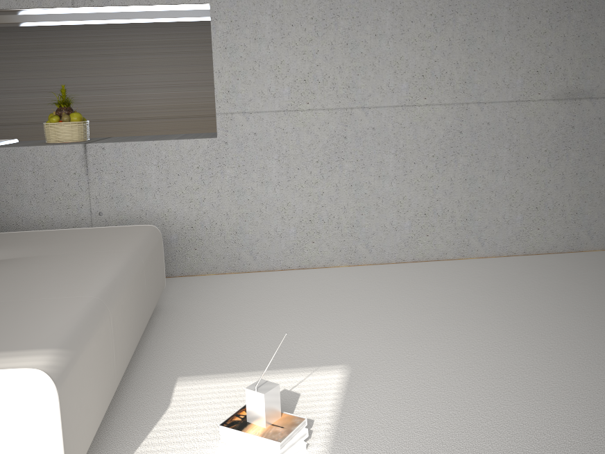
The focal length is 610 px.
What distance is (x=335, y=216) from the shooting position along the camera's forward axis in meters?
4.61

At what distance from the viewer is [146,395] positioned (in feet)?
9.07

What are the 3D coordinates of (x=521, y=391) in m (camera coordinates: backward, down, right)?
(-2.65, 0.69, 0.92)

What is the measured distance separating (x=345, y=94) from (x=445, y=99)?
75 centimetres

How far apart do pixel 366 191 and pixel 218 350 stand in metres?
1.88

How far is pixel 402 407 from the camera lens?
257 centimetres

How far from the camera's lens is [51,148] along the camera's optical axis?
4.34 m

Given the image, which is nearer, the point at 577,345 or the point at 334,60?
the point at 577,345

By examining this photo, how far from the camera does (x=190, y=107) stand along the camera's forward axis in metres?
8.33

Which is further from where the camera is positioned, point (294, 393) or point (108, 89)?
point (108, 89)

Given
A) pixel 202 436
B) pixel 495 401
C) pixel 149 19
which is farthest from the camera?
pixel 149 19

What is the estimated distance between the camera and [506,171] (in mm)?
4646

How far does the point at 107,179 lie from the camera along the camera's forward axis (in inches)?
174

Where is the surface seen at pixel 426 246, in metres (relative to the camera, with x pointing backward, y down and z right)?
(-4.71, 0.14, 0.95)

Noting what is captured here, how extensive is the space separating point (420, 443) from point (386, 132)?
266 cm

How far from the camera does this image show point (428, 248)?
15.5 feet

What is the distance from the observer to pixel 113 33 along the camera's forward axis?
8.05m

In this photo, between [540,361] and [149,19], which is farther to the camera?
[149,19]

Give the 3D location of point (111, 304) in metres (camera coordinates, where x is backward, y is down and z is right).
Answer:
(-2.54, 0.31, -0.78)

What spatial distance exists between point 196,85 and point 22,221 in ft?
14.2

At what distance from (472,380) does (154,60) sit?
6.73m

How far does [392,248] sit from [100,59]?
5.38 meters

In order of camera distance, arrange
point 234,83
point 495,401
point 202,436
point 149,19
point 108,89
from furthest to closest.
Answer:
point 108,89 → point 149,19 → point 234,83 → point 495,401 → point 202,436
